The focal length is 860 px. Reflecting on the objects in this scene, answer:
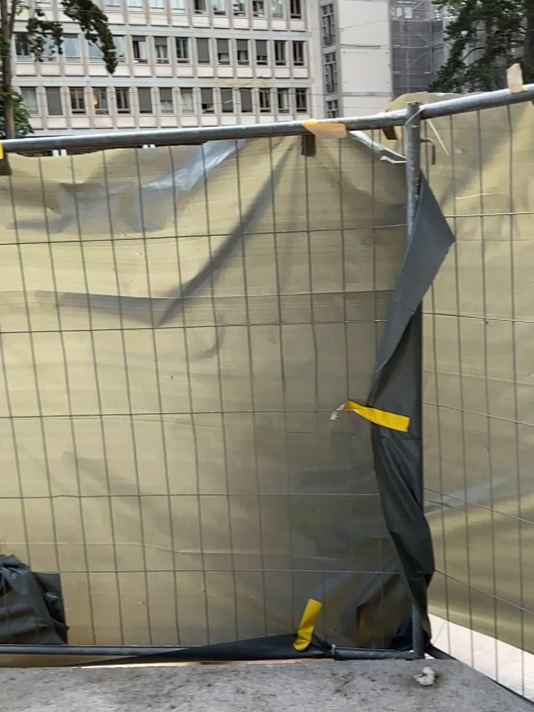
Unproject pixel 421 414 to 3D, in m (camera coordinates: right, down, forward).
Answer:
(0.50, 0.19, 2.78)

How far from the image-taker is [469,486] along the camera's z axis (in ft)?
10.1

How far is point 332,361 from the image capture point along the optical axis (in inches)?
110

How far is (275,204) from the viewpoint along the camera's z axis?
2696mm

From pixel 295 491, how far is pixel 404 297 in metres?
0.82

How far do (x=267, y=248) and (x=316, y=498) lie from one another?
0.89 meters

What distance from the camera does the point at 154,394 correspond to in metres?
3.04

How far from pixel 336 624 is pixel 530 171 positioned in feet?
5.47

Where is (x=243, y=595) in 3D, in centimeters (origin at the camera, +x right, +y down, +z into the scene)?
(-9, 88, 313)

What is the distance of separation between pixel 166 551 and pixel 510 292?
1.55 meters

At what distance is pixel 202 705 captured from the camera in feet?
8.56

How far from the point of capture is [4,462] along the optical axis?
328cm

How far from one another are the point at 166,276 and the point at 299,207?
0.50 m

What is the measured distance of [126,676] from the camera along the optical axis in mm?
2855

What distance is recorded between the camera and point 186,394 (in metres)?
3.00

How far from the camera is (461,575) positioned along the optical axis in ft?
10.4

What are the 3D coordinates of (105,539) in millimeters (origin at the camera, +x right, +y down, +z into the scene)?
(-608, 694, 3258)
